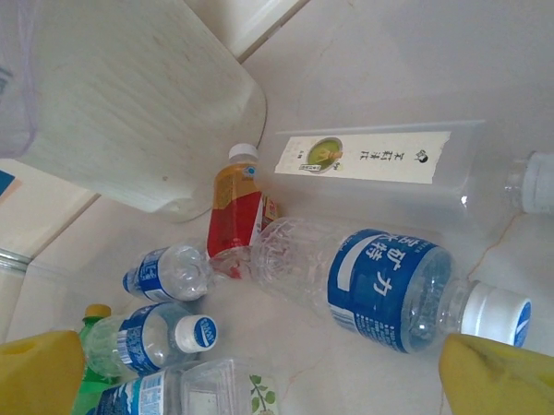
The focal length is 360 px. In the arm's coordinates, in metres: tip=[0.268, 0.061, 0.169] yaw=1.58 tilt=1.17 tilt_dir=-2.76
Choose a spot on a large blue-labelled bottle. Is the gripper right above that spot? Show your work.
Large blue-labelled bottle: at (379, 281)
Spot straight below the gripper: (451, 403)
Error right in the picture: about -0.004 m
Error up in the picture: about 0.051 m
Picture right, in the arm's axes = (cos(yaw), sin(yaw)) = (cos(1.58), sin(1.58)) = (-0.009, 1.000)
Picture up, in the arm's axes = (-sin(yaw), cos(yaw)) = (-1.000, -0.009)
Move = error right * picture right + error up * picture up = -0.004 * (-0.009, 1.000) + 0.051 * (-1.000, -0.009) = (-0.051, -0.004) m
Target = tip + move = (0.268, 0.061) + (-0.051, -0.004) = (0.217, 0.057) m
Length of the move = sqrt((-0.051)^2 + (-0.004)^2) = 0.051 m
Lined up (within 0.02 m)? 0.051 >= 0.02, so no
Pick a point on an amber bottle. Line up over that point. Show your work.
Amber bottle: at (235, 207)
Spot straight below the gripper: (451, 403)
Error right in the picture: about -0.114 m
Error up in the picture: about 0.149 m
Picture right, in the arm's axes = (cos(yaw), sin(yaw)) = (cos(1.58), sin(1.58)) = (-0.009, 1.000)
Picture up, in the arm's axes = (-sin(yaw), cos(yaw)) = (-1.000, -0.009)
Move = error right * picture right + error up * picture up = -0.114 * (-0.009, 1.000) + 0.149 * (-1.000, -0.009) = (-0.148, -0.115) m
Target = tip + move = (0.268, 0.061) + (-0.148, -0.115) = (0.120, -0.054) m
Length of the move = sqrt((-0.148)^2 + (-0.115)^2) = 0.187 m
Lined up to begin with (within 0.02 m)? 0.187 >= 0.02, so no
